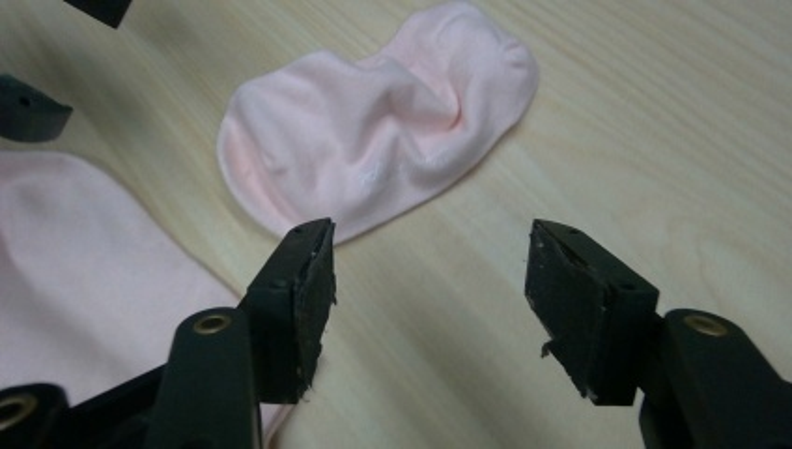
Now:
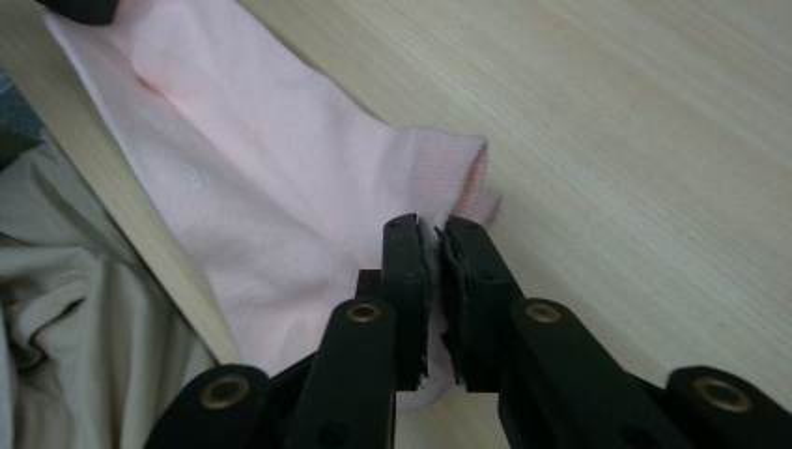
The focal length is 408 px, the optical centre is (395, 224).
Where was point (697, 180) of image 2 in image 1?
[501, 352]
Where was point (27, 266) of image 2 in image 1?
out of view
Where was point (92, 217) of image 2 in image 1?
out of view
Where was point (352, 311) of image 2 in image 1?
on the gripper
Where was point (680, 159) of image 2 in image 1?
[489, 330]
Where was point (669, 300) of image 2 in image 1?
out of view
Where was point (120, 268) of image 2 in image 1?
out of view
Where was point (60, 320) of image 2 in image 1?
out of view
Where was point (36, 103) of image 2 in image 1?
out of view
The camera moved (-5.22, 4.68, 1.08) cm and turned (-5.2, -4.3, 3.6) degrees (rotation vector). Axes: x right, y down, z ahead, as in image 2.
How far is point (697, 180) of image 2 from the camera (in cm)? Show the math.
Match in image 1: (501, 352)
Lens distortion: small
With the camera's turn undone = (501, 352) rotated by (5.2, 4.3, -3.6) degrees = (538, 307)
Disparity in x = 538 - 697 = -159 px
Pixels from centre = 538 - 395 = 143 px
Depth = (focal length * move right - pixels from centre * move ahead) / disparity = (408 * (-5.22) - 143 * 1.08) / (-159) = (-2129.76 - 154.44) / (-159) = -2284.2 / (-159) = 14.4 cm
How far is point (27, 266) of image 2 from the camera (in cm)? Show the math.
Match in image 1: out of view, so can't triangulate
Depth ~ 21.5 cm
